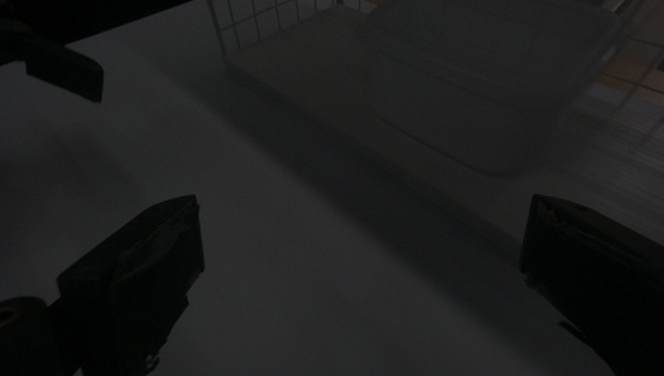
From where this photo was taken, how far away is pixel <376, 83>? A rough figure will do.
22 centimetres.
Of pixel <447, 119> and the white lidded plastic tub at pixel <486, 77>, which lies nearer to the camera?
The white lidded plastic tub at pixel <486, 77>.
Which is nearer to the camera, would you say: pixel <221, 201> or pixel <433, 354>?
Pixel <433, 354>.
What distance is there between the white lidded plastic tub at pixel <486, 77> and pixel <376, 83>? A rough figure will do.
7 centimetres.
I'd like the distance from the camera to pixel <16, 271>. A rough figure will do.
19 centimetres.
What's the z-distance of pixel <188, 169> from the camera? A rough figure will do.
24 centimetres.
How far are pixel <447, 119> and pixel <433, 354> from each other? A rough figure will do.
12 centimetres.
